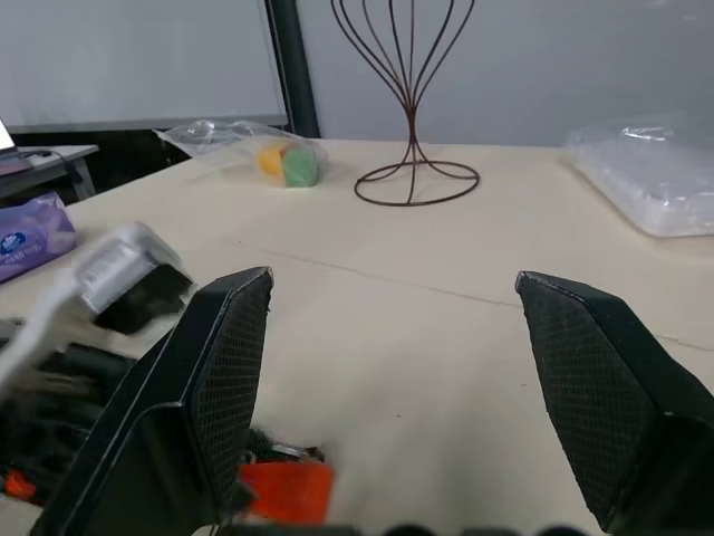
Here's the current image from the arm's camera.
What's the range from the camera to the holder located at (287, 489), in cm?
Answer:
It's 17.7 cm away.
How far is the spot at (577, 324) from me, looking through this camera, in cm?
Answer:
7.6 cm, roughly.
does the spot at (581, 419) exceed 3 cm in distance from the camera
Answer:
yep
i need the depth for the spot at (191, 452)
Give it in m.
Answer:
Roughly 0.062 m.
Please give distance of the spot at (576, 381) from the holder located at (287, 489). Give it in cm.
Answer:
That's roughly 13.9 cm.
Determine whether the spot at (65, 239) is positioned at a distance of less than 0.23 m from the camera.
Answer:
nope
